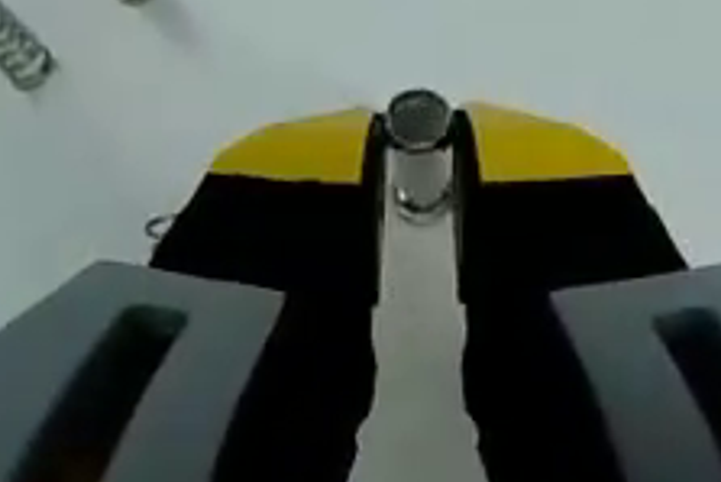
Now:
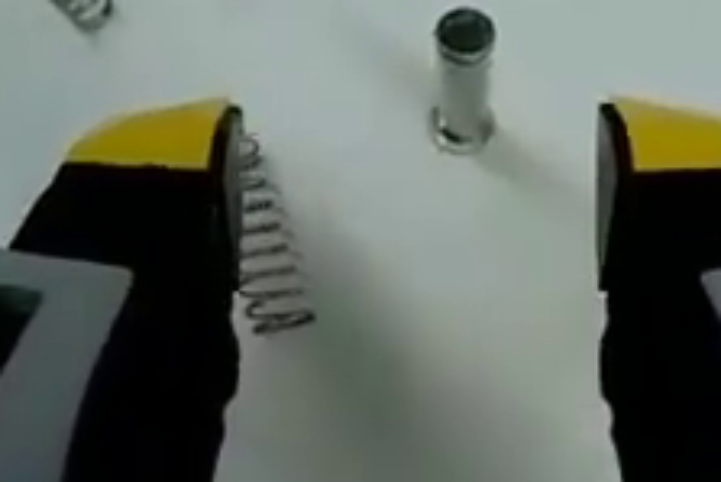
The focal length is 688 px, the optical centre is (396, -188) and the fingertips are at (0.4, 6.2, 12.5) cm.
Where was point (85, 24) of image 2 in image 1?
[23, 82]
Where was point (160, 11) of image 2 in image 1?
[101, 65]
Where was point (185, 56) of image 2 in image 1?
[128, 116]
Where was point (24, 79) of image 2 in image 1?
out of view
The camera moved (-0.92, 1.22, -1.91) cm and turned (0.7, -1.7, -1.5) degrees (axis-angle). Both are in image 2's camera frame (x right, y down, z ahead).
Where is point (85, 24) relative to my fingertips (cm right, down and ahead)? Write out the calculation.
Match in image 1: (23, 82)
Lens distortion: too large to triangulate
Depth ≈ 19.3 cm
Right of the camera ≈ -9.8 cm
Down from the camera ≈ 6.7 cm
Offset = (right, down, depth) − fingertips = (-9.8, 6.7, 19.3) − (0.4, 6.2, 12.5) = (-10.2, 0.5, 6.8) cm
If I closed now, would that point be between the fingertips? no
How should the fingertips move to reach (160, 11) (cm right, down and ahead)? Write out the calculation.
Match in image 1: (101, 65)
Lens distortion: too large to triangulate
Depth ≈ 19.7 cm
Right of the camera ≈ -7.3 cm
Down from the camera ≈ 6.1 cm
Offset = (right, down, depth) − fingertips = (-7.3, 6.1, 19.7) − (0.4, 6.2, 12.5) = (-7.7, -0.1, 7.2) cm
If I closed now, would that point be between the fingertips? no
